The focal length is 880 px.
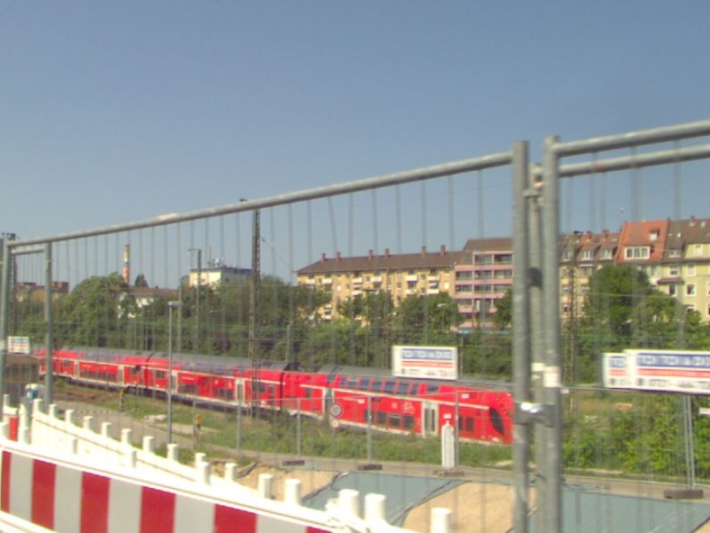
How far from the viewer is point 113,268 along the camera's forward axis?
13.5 feet

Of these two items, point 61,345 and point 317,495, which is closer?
point 61,345

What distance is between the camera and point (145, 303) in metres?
3.81

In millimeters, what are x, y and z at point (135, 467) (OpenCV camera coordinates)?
(-7108, 6236, 27636)

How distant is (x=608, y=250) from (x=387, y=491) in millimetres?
19206

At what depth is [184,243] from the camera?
143 inches

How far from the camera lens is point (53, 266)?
16.3ft

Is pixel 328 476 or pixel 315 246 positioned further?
pixel 328 476

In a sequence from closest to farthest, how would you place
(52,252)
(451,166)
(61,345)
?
(451,166), (61,345), (52,252)

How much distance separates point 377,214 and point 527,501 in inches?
607

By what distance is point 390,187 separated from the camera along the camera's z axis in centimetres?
278

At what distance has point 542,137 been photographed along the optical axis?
7.40 feet

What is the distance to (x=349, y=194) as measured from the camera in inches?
113

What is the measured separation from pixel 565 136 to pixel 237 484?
74.6 feet

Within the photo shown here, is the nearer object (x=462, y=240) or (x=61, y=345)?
(x=462, y=240)

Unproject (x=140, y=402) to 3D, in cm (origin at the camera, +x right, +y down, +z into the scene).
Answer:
(-1738, 1051, 6969)

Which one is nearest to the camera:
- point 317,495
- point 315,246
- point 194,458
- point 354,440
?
point 315,246

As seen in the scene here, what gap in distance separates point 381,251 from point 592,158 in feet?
2.36

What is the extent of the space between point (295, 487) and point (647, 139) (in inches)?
855

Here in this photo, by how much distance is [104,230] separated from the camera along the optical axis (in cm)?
398

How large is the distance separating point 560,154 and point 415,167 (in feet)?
1.29

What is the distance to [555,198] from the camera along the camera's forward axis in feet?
7.75

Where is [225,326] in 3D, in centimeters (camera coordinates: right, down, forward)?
(-49, 22, 327)
